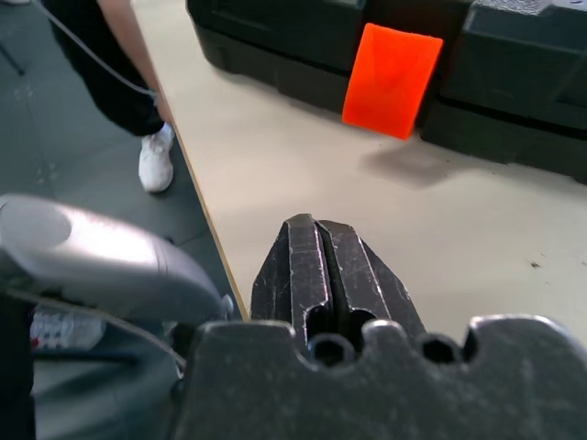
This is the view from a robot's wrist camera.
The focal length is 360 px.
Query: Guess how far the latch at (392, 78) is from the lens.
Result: 142 millimeters
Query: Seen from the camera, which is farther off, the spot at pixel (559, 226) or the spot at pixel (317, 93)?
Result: The spot at pixel (317, 93)
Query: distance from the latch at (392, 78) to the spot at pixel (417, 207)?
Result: 60 millimeters
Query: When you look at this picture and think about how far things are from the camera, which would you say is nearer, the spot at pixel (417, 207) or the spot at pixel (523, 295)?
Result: The spot at pixel (523, 295)
